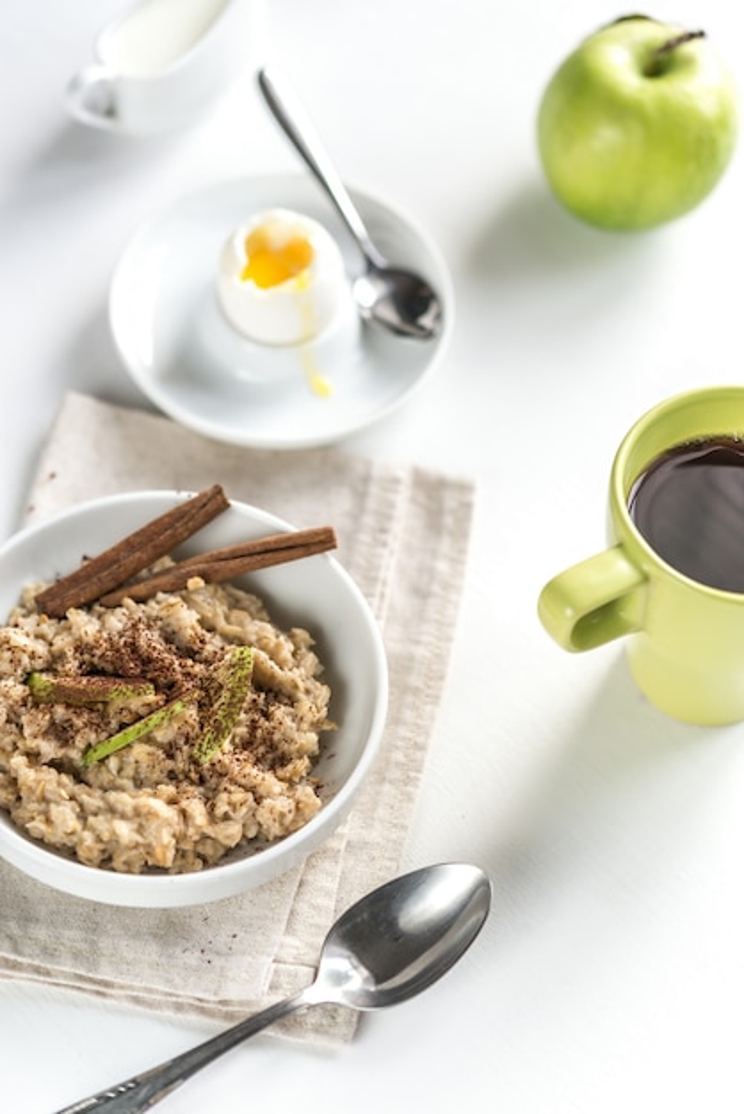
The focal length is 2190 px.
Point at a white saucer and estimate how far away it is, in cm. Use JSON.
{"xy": [237, 367], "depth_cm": 86.5}
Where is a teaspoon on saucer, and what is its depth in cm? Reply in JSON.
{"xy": [380, 276], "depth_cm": 88.6}
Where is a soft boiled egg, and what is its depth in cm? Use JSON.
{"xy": [282, 278], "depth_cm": 85.1}
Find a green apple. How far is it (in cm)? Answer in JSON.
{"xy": [638, 125], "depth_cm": 85.4}
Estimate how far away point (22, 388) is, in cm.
86.4
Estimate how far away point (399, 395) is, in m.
0.853
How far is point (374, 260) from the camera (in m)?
0.889
